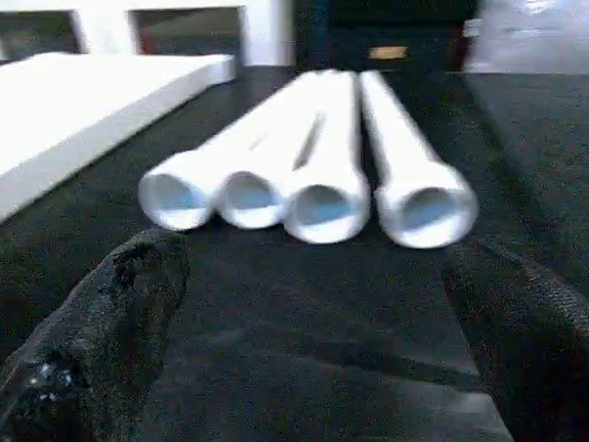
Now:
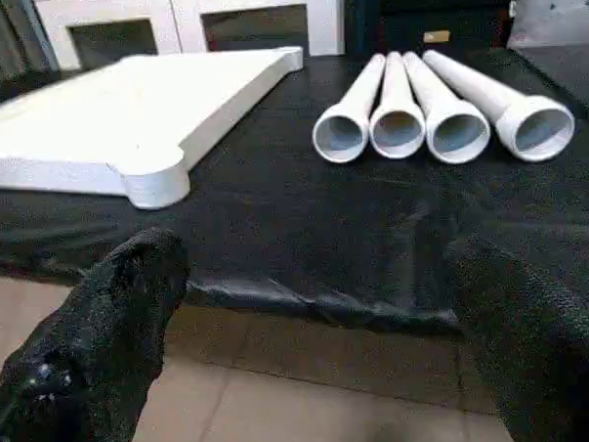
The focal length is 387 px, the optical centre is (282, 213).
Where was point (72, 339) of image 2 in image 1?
on the gripper
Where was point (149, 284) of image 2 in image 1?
on the gripper
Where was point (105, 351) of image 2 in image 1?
on the gripper
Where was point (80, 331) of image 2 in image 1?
on the gripper
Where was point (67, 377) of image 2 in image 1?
on the gripper
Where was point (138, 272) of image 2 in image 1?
on the gripper
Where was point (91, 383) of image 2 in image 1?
on the gripper
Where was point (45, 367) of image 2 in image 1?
on the gripper
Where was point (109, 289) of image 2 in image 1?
on the gripper
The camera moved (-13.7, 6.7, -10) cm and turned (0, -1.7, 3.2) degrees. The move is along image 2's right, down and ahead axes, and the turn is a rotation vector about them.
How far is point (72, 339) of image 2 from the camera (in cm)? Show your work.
Match in image 1: it moves with the camera, so can't triangulate
Depth ≈ 5.9 cm
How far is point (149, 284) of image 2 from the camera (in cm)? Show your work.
Match in image 1: it moves with the camera, so can't triangulate
Depth ≈ 7.9 cm
